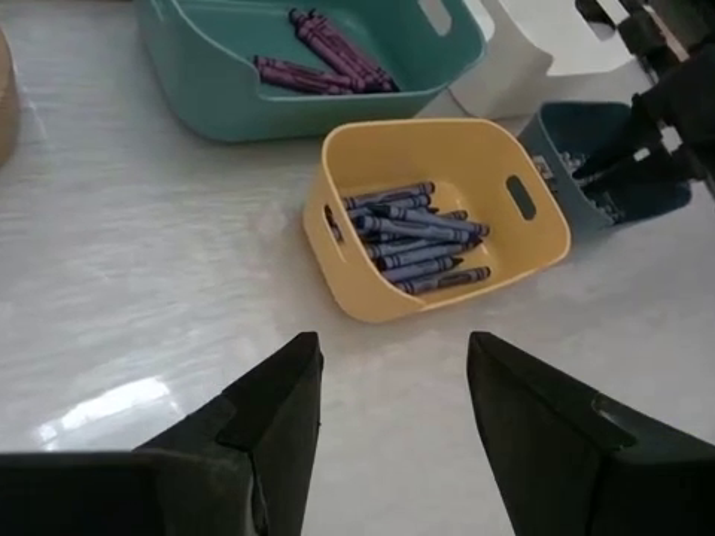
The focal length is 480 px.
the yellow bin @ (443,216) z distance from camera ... 0.341 meters
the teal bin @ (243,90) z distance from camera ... 0.246 meters
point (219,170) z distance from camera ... 0.287 meters
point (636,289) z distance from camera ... 0.429 meters
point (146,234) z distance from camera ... 0.248 meters
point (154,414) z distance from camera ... 0.213 meters
